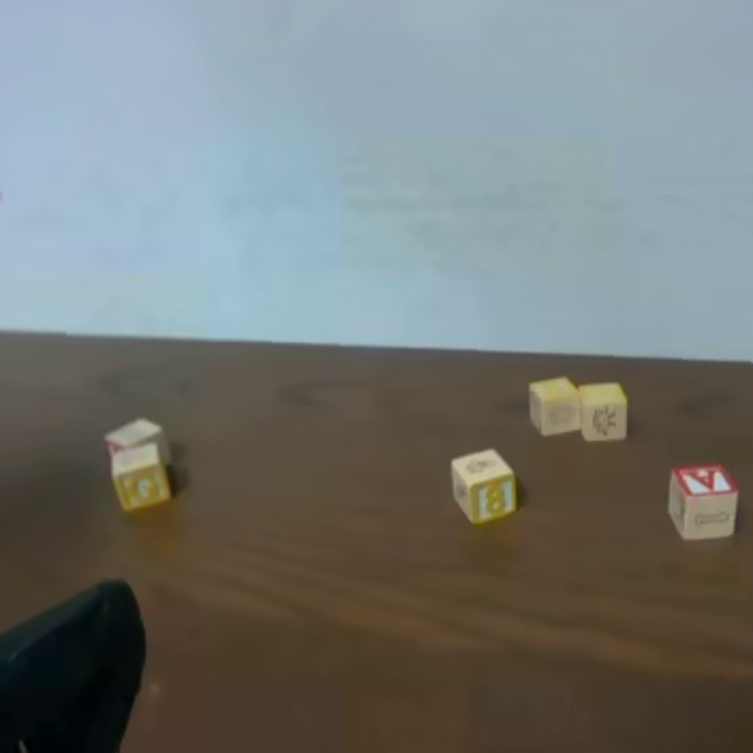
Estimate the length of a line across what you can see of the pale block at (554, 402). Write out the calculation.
Actual size ≈ 4.0 cm
Edges: (551, 379), (560, 434)
Size in pixels = √((560 - 551)² + (434 - 379)²) = 56 px
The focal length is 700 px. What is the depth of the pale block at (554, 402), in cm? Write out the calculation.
Distance = focal length · actual size / size in pixels = 700 · 4.0 / 56 = 50.0 cm
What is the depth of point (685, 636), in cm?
32.9
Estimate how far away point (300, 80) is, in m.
0.586
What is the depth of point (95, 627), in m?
0.084
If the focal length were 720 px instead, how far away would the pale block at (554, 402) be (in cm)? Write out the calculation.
Distance = focal length · actual size / size in pixels = 720 · 4.0 / 56 = 51.4 cm
